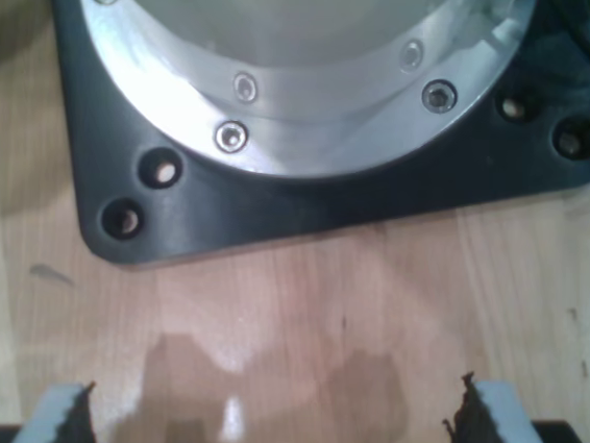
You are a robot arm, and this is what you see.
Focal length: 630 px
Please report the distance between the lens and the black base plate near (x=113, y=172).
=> 6.9 inches
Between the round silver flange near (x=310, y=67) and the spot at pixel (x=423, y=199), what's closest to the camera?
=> the round silver flange near (x=310, y=67)
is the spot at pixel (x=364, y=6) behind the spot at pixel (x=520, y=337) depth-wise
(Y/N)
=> N
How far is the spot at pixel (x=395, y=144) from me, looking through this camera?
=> 6.3 inches
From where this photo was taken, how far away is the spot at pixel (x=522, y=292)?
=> 6.7 inches
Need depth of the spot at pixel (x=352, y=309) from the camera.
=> 6.8 inches
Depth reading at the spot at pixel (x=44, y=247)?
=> 7.1 inches
